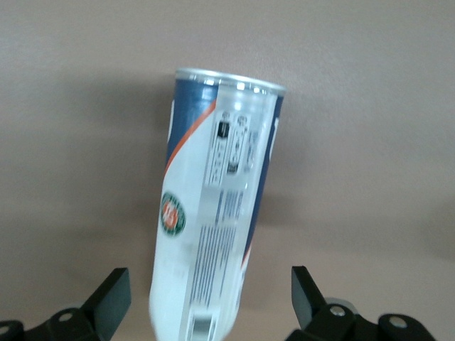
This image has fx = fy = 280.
distance from fingertips to the can at pixel (225, 114):
0.092 metres
